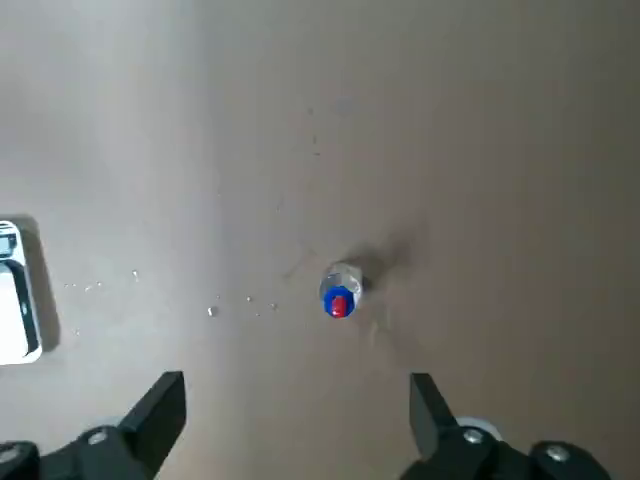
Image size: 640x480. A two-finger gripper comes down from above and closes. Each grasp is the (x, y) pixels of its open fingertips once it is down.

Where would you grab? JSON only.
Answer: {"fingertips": [[315, 320], [363, 272]]}

